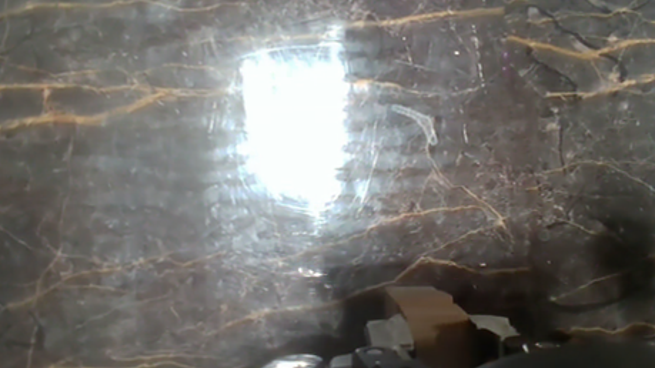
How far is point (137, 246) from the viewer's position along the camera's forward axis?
0.853 ft

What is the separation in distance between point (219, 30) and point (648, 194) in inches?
7.37

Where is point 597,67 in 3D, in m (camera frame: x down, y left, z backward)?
(-0.048, -0.110, -0.266)

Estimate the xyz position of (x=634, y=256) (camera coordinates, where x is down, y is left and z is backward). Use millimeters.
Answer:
(29, -124, -264)

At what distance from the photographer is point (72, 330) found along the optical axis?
0.258 metres

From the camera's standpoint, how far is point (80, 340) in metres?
0.258

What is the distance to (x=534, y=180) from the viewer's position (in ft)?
0.866

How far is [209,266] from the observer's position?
0.854ft

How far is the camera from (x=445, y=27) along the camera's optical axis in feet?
0.871

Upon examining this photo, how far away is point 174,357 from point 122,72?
0.117 metres

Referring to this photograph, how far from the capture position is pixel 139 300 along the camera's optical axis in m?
0.259

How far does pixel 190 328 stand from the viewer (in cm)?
25.9

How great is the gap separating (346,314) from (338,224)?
36 millimetres

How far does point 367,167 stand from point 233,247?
0.063 m

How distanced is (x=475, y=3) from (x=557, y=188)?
83 millimetres

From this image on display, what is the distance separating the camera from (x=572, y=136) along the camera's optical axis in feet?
0.870

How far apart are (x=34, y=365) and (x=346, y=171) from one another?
14.6cm

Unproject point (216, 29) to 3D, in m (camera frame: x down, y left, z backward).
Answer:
(-0.063, 0.045, -0.264)
